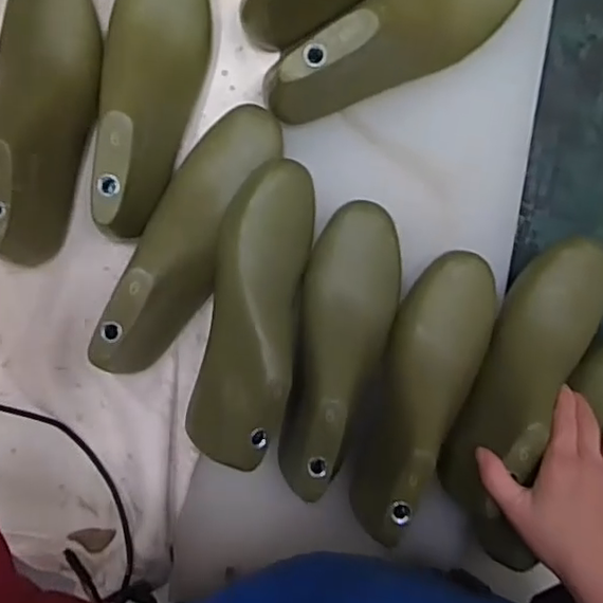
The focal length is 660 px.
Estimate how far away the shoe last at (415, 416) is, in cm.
50.6
